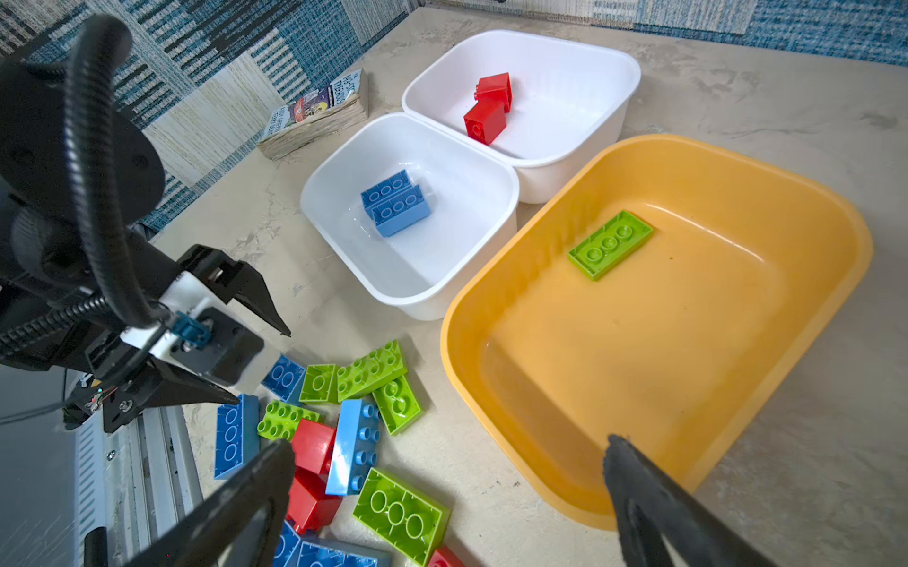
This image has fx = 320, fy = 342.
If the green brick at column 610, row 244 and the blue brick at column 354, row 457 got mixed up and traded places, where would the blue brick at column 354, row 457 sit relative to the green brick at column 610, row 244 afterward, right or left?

right

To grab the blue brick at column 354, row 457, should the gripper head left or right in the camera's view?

left

